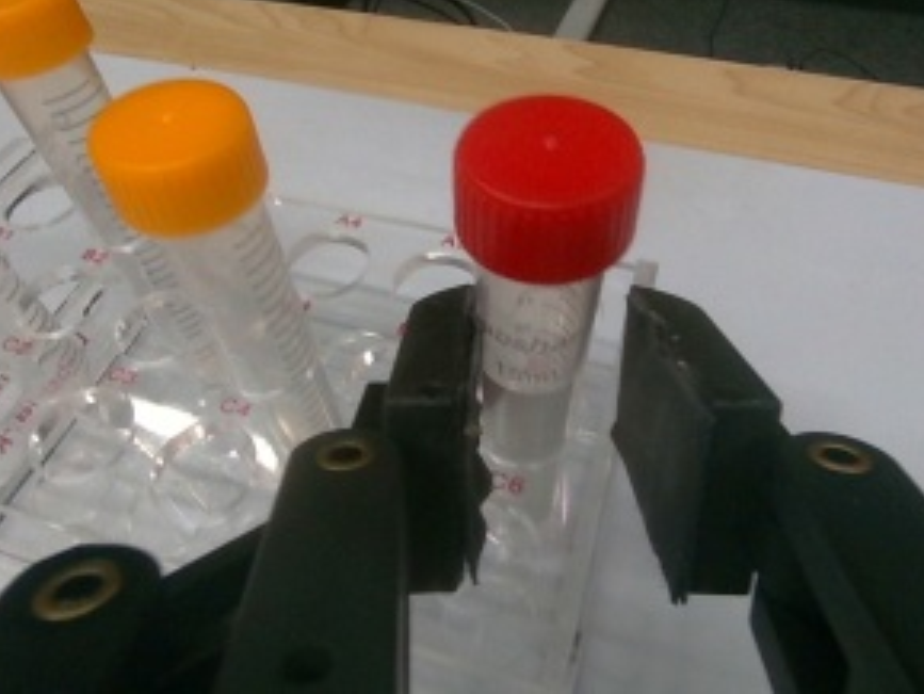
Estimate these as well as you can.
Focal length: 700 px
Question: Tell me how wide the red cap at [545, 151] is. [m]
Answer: 0.016 meters.

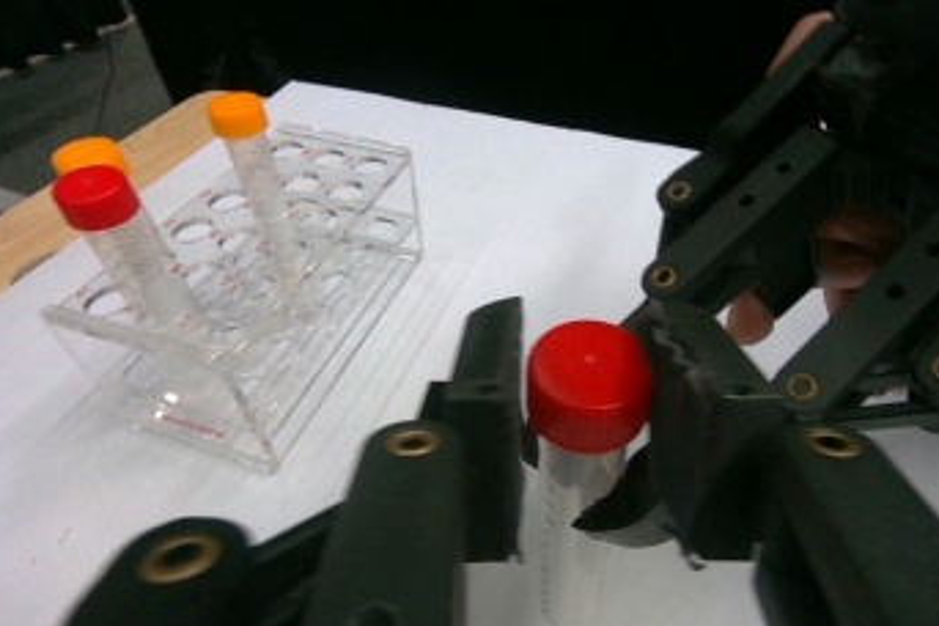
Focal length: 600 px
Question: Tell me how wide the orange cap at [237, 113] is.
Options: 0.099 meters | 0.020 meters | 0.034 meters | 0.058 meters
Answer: 0.020 meters

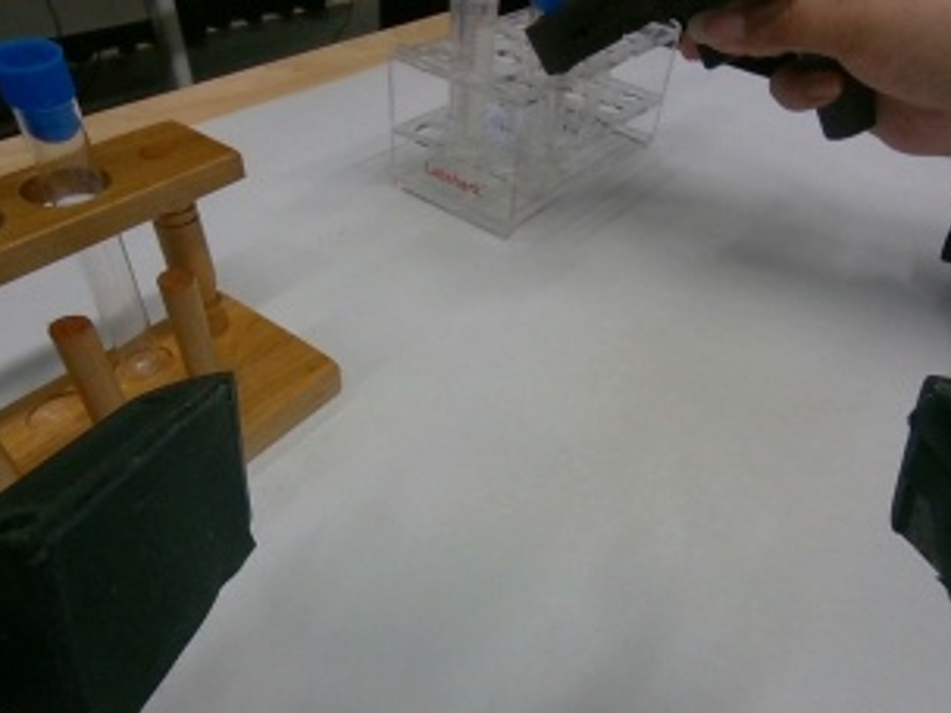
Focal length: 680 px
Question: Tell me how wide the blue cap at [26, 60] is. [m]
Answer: 0.014 meters.

